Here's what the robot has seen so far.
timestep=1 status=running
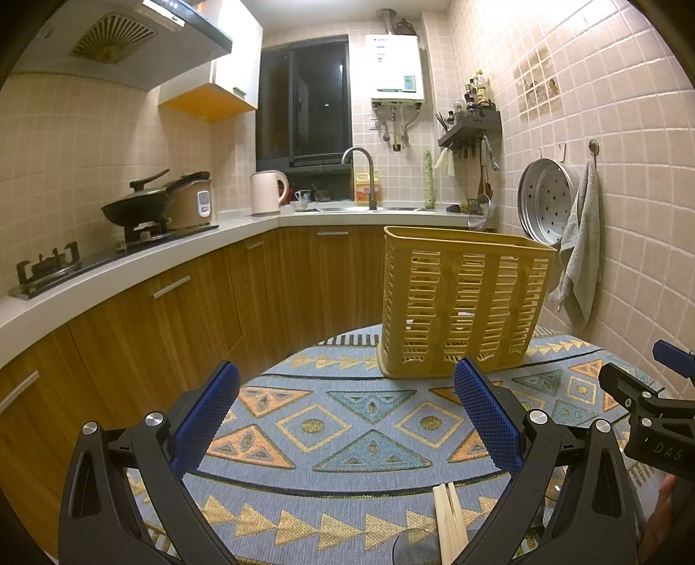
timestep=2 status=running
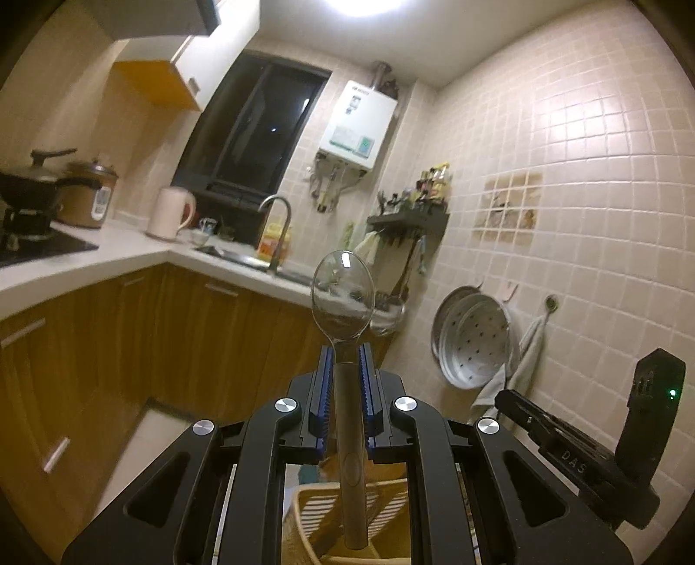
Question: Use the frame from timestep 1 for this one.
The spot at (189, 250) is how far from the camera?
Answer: 60.1 cm

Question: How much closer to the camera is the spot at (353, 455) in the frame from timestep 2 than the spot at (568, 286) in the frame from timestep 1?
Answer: 36.9 cm

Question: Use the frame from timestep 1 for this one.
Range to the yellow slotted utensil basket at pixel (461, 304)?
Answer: 23.3 cm

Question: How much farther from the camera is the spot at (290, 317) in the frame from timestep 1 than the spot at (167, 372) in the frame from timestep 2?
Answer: 41.5 cm

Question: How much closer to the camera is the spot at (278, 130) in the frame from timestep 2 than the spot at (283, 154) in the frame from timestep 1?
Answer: 25.0 cm

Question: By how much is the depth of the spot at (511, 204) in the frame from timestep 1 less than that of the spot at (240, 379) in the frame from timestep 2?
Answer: 15.1 cm

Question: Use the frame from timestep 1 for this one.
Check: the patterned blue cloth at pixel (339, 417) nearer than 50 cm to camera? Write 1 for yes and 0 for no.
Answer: 1

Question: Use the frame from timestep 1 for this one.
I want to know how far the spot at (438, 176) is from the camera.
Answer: 146.4 cm

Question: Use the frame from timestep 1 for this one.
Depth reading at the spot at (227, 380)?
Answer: 9.4 cm

